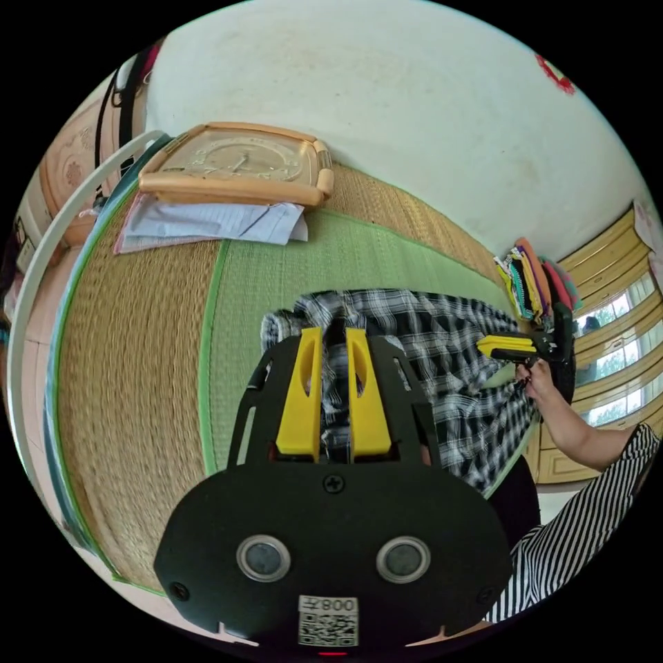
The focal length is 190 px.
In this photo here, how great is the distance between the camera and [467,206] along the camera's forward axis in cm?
55.9

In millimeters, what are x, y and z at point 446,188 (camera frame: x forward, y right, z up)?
(498, 403, 530)

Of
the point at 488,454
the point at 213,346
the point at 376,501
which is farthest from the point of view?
the point at 488,454

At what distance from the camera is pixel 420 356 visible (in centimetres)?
31.0

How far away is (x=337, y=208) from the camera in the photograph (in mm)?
352

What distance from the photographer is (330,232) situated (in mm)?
320

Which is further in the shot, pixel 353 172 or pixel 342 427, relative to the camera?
pixel 353 172

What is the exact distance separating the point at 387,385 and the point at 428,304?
33.4 centimetres

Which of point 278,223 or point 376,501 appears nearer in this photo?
point 376,501

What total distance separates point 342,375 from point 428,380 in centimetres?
16.3

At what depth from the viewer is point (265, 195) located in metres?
0.226

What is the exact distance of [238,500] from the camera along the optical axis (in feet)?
0.131

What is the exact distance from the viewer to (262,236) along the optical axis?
23.6 centimetres

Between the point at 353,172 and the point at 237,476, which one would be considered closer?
the point at 237,476

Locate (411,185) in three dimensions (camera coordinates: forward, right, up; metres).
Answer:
(0.505, 0.263, 0.511)

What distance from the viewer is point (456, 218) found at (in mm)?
626

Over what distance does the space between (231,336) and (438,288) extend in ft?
1.411

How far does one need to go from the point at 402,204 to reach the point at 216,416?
2.158 ft

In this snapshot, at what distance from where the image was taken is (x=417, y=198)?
1.815 feet

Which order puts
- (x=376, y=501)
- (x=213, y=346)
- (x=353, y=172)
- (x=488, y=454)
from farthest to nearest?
(x=353, y=172), (x=488, y=454), (x=213, y=346), (x=376, y=501)

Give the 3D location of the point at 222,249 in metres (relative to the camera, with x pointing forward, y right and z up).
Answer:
(0.229, -0.154, 0.122)

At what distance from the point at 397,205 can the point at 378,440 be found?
60.3cm

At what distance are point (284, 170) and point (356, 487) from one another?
0.439m
